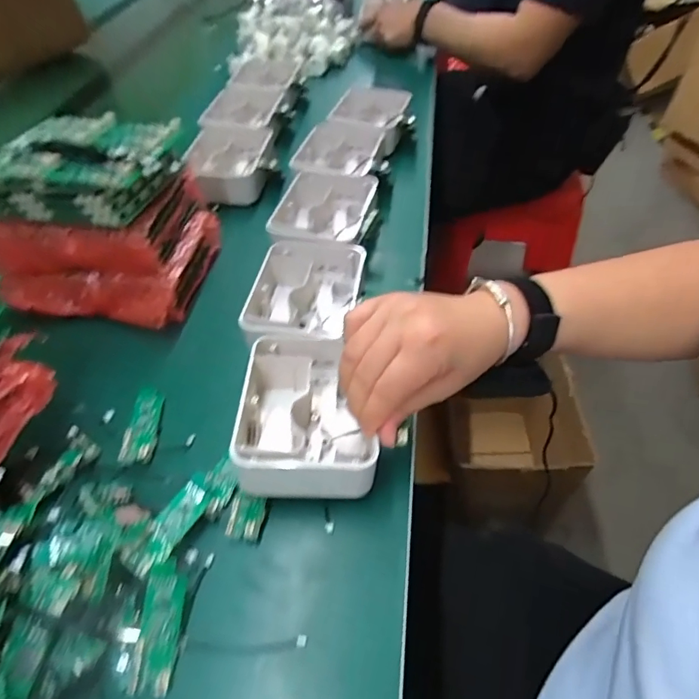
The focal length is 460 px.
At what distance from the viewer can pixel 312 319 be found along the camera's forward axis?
1.476 feet

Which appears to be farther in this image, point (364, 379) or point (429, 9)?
point (429, 9)

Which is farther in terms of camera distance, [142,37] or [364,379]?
[142,37]

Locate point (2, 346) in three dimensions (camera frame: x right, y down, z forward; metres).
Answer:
(-0.245, -0.001, 0.326)

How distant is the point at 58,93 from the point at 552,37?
41.38 inches

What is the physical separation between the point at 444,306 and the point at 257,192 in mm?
365

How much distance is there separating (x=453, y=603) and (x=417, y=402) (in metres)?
0.291

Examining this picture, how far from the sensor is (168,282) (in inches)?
16.84

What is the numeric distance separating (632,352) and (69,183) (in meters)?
0.481

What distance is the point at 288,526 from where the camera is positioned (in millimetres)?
324

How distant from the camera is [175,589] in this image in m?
0.283

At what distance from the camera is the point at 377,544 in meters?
0.314

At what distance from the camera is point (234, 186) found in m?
0.564

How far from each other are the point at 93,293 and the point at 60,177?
4.22 inches

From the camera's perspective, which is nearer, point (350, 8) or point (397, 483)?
point (397, 483)

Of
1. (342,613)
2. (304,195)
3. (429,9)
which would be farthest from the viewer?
(429,9)

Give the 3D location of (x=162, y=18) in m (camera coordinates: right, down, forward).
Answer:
(-0.415, -0.733, 1.042)

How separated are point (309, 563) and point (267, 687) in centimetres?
7.2

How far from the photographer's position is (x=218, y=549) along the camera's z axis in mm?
314

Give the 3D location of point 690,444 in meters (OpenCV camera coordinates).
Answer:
(0.788, 0.221, 1.031)

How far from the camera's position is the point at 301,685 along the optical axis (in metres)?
0.266

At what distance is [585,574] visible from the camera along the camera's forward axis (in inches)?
18.49

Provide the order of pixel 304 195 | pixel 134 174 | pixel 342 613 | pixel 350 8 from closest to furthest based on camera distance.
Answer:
1. pixel 342 613
2. pixel 134 174
3. pixel 304 195
4. pixel 350 8
